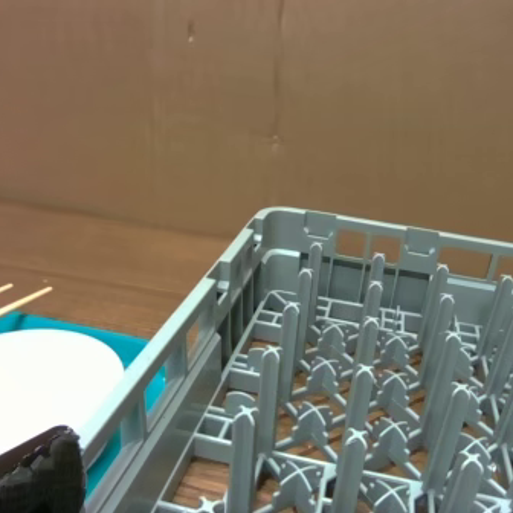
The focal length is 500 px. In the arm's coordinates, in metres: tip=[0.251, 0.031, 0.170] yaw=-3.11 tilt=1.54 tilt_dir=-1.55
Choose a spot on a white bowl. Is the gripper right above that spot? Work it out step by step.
White bowl: pixel (0, 399)
Going straight down, the gripper lands: below the image
Offset right in the image ≈ -0.166 m
Offset up in the image ≈ 0.148 m
Image right, in the arm's axes = (cos(yaw), sin(yaw)) = (cos(-3.11), sin(-3.11)) = (-1.000, -0.032)
Image up, in the arm's axes = (-sin(yaw), cos(yaw)) = (0.032, -1.000)
Move = offset right × image right + offset up × image up = -0.166 × (-1.000, -0.032) + 0.148 × (0.032, -1.000) = (0.171, -0.143) m
Goal = tip + move = (0.251, 0.031) + (0.171, -0.143) = (0.422, -0.112) m
Distance to move = √(0.171² + (-0.143)²) = 0.223 m
Lined up (within 0.02 m)? 0.223 ≥ 0.02, so no
